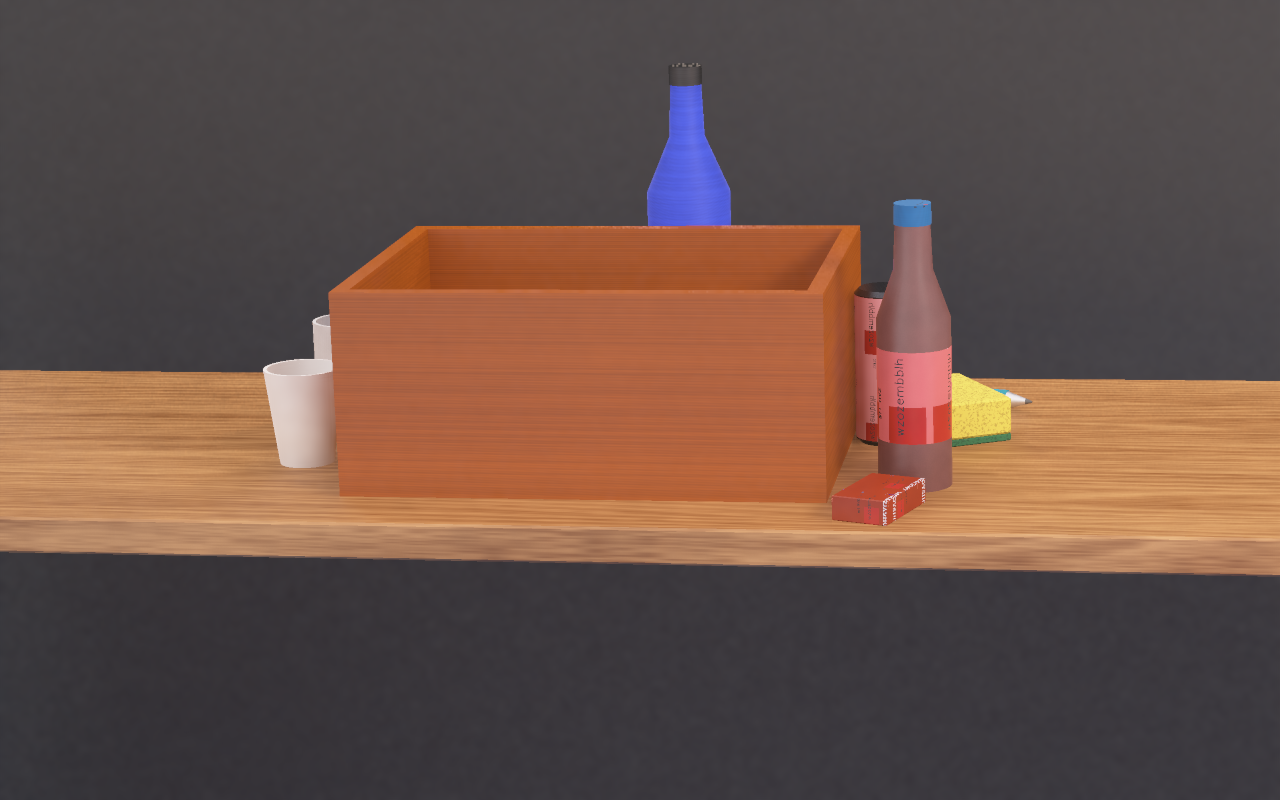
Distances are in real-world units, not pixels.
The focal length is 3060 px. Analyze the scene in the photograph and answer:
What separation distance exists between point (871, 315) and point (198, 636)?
1.046 metres

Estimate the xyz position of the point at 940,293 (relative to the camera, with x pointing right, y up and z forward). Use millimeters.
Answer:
(240, 85, 2445)

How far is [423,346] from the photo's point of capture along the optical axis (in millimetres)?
2465

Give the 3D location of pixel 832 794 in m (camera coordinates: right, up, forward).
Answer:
(0.203, -0.416, 3.231)

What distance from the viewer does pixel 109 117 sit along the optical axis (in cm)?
319.4

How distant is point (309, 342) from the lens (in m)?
3.214

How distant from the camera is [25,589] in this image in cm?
333.7

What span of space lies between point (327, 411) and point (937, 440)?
522 millimetres

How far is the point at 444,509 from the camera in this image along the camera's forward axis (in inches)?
96.75

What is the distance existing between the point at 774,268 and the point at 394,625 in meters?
0.778

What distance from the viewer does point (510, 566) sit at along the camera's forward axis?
3234mm

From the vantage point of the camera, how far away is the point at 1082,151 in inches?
119.22

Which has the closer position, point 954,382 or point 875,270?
point 954,382

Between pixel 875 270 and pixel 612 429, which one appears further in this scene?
pixel 875 270

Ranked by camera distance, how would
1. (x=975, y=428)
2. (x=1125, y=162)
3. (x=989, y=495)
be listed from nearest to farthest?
(x=989, y=495), (x=975, y=428), (x=1125, y=162)

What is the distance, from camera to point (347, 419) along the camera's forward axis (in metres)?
2.491

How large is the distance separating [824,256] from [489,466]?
39.4cm
